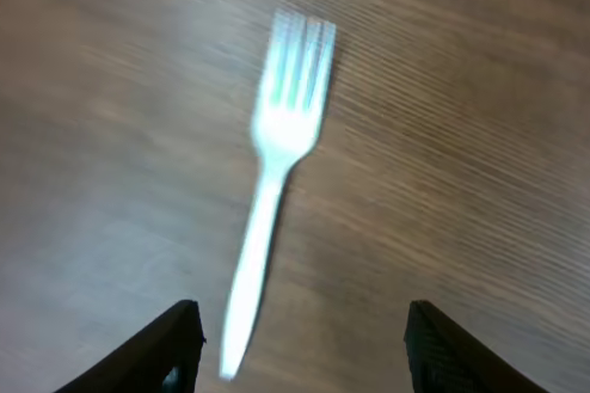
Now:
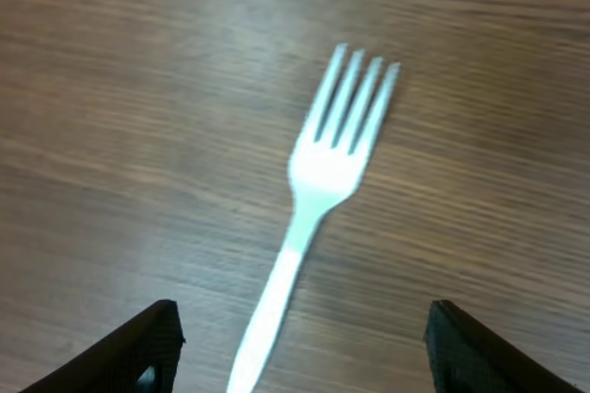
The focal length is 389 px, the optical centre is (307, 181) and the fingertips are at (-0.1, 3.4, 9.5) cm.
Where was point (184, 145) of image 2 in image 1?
[152, 90]
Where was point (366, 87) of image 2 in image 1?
[310, 55]
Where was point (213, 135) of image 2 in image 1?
[181, 86]
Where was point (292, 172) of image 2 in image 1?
[253, 132]
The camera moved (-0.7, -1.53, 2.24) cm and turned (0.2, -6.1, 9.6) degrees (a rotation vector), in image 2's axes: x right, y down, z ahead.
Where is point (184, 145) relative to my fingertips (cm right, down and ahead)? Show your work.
In image 1: (152, 90)
Lens distortion: small
Without the rotation = (152, 90) rotated by (-0.2, 6.1, -9.6) degrees = (186, 117)
Disparity in y = 117 - 145 = -28 px
Pixels from centre = 117 - 181 = -64 px
Depth = (focal length * move down - pixels from centre * move ahead) / disparity = (389 * (-1.53) - (-64) * 2.24) / (-28) = (-595.17 - (-143.36)) / (-28) = -451.81 / (-28) = 16.1 cm
Right of the camera = (x - centre x) * depth / focal length = (184 - 307) * 16.1 / 389 = -5.1 cm
Down from the camera = (y - centre y) * depth / focal length = (145 - 181) * 16.1 / 389 = -1.5 cm
Offset = (right, down, depth) - fingertips = (-5.1, -1.5, 16.1) - (-0.1, 3.4, 9.5) = (-5.0, -4.9, 6.6) cm
Would the fingertips close on that exact spot? no
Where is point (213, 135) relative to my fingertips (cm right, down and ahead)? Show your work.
In image 1: (181, 86)
Lens distortion: small
Without the rotation = (181, 86) rotated by (-0.2, 6.1, -9.6) degrees = (212, 109)
Disparity in y = 109 - 135 = -26 px
Pixels from centre = 109 - 181 = -72 px
Depth = (focal length * move down - pixels from centre * move ahead) / disparity = (389 * (-1.53) - (-72) * 2.24) / (-26) = (-595.17 - (-161.28)) / (-26) = -433.89 / (-26) = 16.7 cm
Right of the camera = (x - centre x) * depth / focal length = (213 - 307) * 16.7 / 389 = -4.0 cm
Down from the camera = (y - centre y) * depth / focal length = (135 - 181) * 16.7 / 389 = -2.0 cm
Offset = (right, down, depth) - fingertips = (-4.0, -2.0, 16.7) - (-0.1, 3.4, 9.5) = (-3.9, -5.4, 7.2) cm
Would the fingertips close on that exact spot? no
